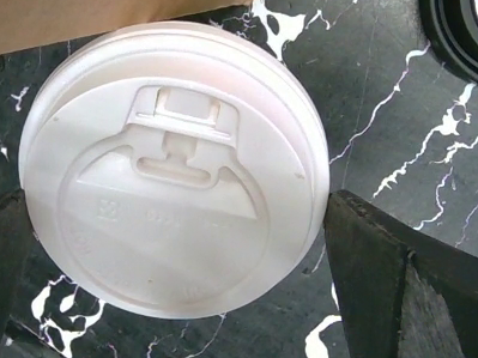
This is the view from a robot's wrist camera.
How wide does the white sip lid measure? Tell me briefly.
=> About 8.3 cm across.
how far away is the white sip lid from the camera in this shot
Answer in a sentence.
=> Its depth is about 13.6 cm.
